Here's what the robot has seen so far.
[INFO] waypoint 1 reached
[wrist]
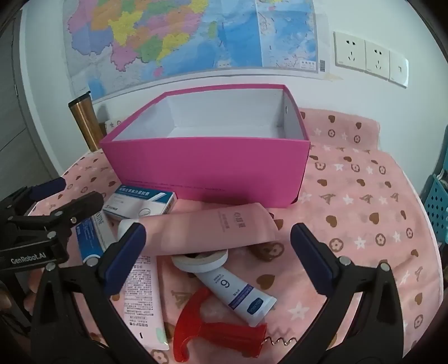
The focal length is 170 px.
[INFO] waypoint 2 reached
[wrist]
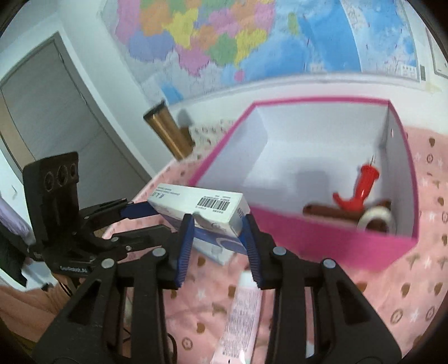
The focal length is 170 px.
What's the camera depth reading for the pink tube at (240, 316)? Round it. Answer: 6 inches
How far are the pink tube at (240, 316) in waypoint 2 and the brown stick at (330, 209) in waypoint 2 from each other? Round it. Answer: 7 inches
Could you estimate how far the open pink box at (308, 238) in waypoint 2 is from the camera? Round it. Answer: 6 inches
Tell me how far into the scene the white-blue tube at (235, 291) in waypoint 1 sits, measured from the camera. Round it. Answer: 5 inches
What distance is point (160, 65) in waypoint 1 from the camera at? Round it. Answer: 15 inches
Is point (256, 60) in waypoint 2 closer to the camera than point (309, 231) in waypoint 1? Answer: no
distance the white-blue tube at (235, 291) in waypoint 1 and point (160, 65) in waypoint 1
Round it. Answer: 20 inches
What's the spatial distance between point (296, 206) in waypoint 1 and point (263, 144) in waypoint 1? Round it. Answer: 4 inches
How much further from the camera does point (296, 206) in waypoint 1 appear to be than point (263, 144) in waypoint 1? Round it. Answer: 2 inches
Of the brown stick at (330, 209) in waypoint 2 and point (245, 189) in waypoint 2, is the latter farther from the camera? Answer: yes
